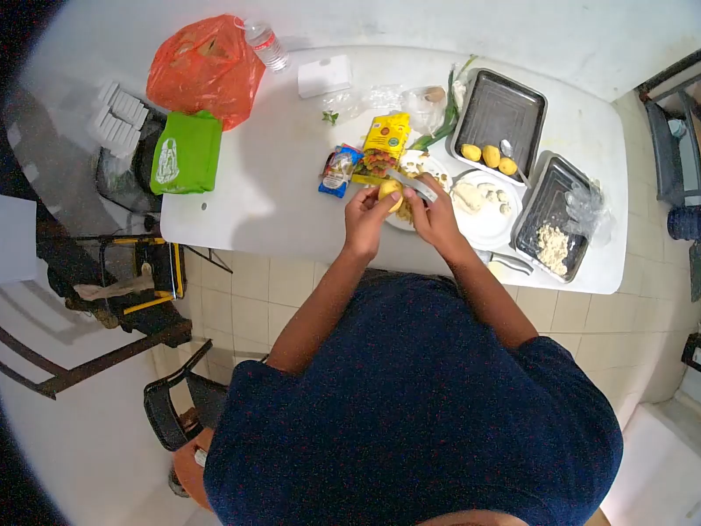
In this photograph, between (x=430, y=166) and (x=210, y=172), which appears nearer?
(x=430, y=166)

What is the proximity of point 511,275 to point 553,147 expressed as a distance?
0.437 meters

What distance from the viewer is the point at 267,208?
0.808 meters

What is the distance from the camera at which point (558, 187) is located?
0.617 meters

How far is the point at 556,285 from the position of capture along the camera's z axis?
24.00 inches

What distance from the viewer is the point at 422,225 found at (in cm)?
42.9

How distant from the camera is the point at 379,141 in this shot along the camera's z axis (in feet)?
2.246

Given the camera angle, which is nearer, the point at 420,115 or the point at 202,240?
the point at 420,115

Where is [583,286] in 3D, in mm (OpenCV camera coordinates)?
(706, 76, 591)

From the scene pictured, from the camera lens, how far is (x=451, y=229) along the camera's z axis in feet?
1.426

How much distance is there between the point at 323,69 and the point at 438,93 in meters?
0.378

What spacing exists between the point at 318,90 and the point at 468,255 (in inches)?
26.90

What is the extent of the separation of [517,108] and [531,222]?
0.374 m

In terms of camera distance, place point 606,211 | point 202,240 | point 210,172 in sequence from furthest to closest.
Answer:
point 202,240 → point 210,172 → point 606,211

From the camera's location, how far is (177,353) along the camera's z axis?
1.760 m

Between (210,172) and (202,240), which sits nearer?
(210,172)

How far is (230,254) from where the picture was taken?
1622mm

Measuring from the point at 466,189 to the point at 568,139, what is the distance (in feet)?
1.407

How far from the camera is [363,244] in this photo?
1.461 ft

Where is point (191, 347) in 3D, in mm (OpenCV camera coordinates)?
(-1248, 639, 1751)

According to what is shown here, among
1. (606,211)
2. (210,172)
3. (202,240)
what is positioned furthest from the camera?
(202,240)

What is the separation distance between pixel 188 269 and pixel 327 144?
1.495m

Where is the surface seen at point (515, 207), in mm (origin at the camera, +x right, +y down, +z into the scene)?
(461, -160, 643)
